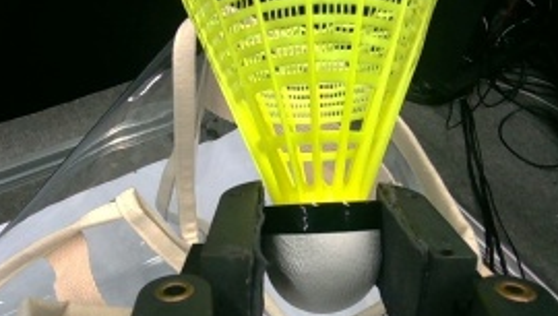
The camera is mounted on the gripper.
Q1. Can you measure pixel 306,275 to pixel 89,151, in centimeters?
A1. roughly 19.2 centimeters

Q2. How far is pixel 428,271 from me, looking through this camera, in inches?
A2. I'd estimate 2.9 inches.

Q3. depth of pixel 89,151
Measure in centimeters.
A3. The camera is 24.7 centimeters from pixel 89,151.

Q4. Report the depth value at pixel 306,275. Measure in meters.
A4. Estimated at 0.091 meters.

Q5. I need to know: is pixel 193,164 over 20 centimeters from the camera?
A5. yes

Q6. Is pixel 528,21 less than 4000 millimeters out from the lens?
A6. yes

